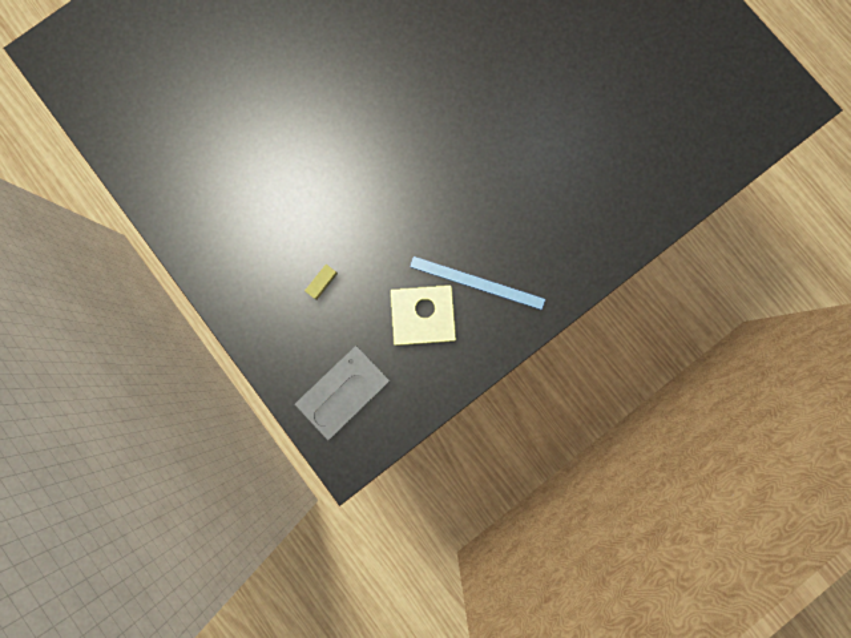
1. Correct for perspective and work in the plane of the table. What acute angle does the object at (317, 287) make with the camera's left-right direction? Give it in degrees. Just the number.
53
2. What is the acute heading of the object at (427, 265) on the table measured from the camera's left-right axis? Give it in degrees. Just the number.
18
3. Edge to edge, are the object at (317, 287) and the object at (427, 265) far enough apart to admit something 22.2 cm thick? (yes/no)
No.
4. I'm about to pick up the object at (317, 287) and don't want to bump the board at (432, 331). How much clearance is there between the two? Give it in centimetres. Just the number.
9.0
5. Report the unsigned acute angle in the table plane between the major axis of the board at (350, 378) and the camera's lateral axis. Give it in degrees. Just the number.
44
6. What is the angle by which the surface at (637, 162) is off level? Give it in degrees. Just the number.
0
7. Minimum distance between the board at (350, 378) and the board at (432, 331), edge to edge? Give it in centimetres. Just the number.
4.4
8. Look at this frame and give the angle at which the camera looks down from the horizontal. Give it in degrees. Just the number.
84
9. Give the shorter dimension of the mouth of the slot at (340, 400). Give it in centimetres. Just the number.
3.1
